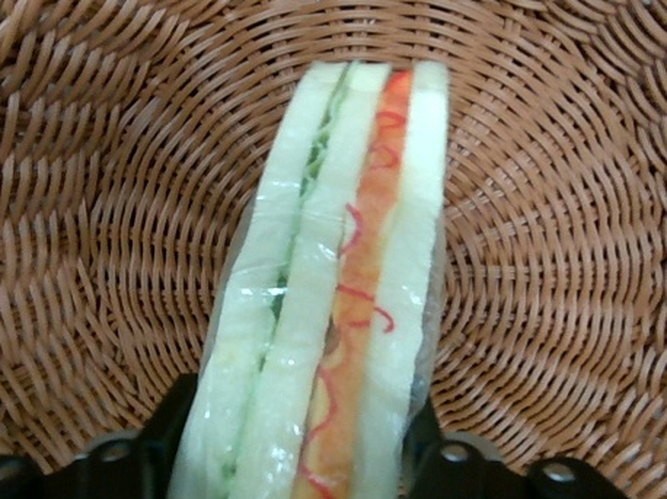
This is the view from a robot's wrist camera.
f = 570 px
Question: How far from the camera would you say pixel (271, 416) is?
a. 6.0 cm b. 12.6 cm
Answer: b. 12.6 cm

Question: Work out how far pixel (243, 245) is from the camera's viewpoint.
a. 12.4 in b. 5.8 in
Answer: b. 5.8 in

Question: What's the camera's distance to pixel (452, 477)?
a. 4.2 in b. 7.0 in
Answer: a. 4.2 in

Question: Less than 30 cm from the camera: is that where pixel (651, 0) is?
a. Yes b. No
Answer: a. Yes

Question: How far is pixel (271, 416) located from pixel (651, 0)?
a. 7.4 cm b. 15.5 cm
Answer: b. 15.5 cm

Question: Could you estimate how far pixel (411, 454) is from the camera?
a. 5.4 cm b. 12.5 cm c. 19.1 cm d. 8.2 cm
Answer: b. 12.5 cm

